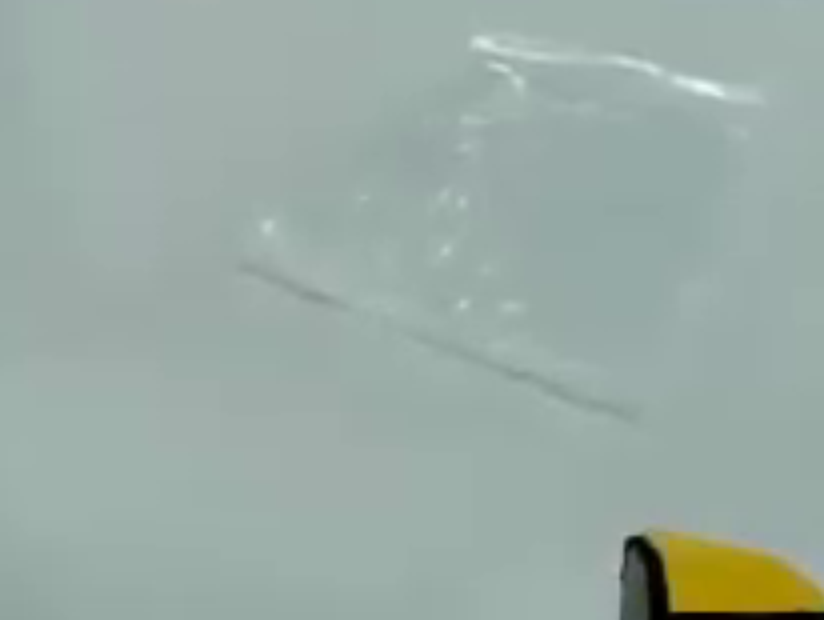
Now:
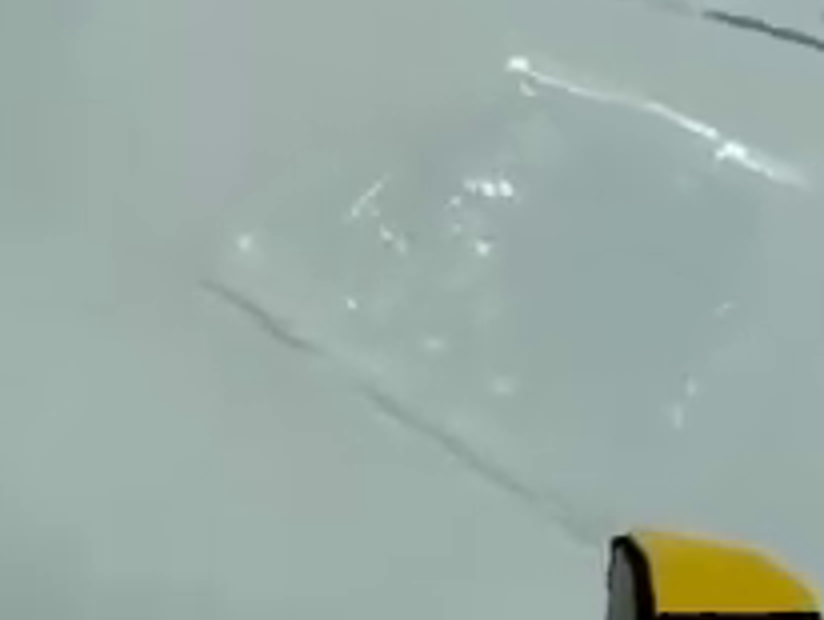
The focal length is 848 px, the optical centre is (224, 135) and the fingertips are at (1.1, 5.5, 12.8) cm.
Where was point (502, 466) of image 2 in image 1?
[526, 369]
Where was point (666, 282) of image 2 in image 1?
[646, 205]
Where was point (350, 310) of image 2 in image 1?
[366, 267]
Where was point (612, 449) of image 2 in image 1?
[623, 350]
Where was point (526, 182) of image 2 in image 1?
[504, 143]
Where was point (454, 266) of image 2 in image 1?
[452, 222]
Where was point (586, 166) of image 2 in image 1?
[557, 122]
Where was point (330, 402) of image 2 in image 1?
[361, 346]
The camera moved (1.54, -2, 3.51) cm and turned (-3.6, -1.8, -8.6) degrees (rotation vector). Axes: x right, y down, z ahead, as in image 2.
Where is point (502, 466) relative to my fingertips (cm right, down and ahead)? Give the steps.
In image 1: (526, 369)
Lens distortion: too large to triangulate
Estimated depth ≈ 22.6 cm
Right of the camera ≈ 8.1 cm
Down from the camera ≈ 9.7 cm
Offset = (right, down, depth) − fingertips = (8.1, 9.7, 22.6) − (1.1, 5.5, 12.8) = (7.0, 4.2, 9.8) cm
If I closed now, would that point be between the fingertips? no
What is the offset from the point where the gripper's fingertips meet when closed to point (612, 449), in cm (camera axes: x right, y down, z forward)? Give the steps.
In image 1: (623, 350)
Lens distortion: too large to triangulate
Estimated depth ≈ 22.5 cm
Right of the camera ≈ 11.8 cm
Down from the camera ≈ 9.5 cm
Offset = (right, down, depth) − fingertips = (11.8, 9.5, 22.5) − (1.1, 5.5, 12.8) = (10.7, 4.0, 9.7) cm
If I closed now, would that point be between the fingertips? no
